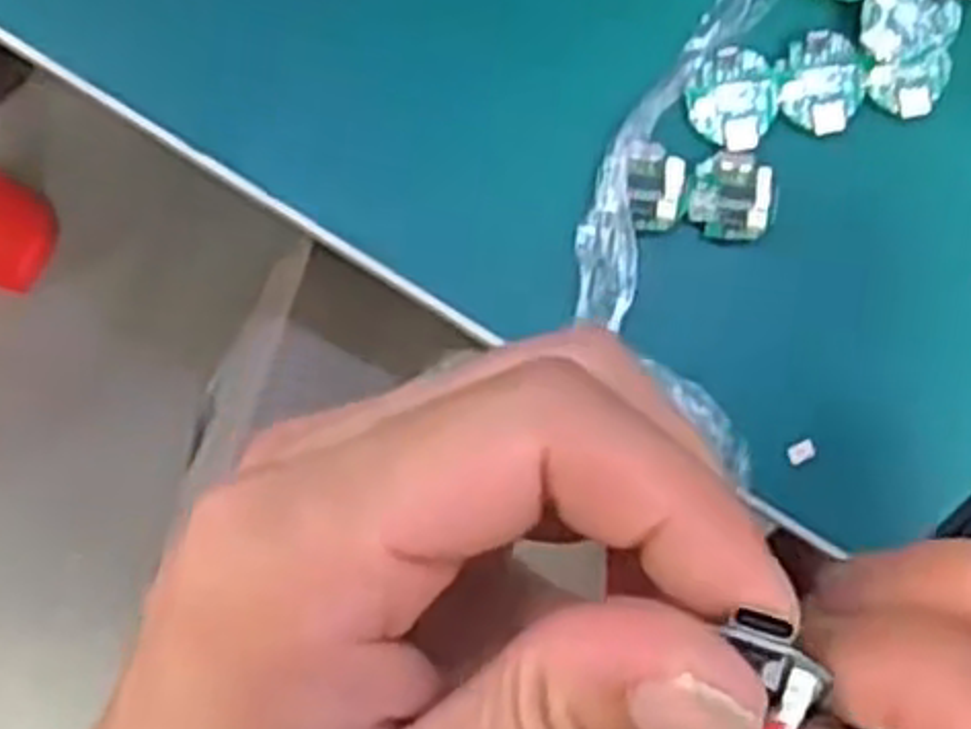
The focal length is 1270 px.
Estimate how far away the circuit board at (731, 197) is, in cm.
33.2
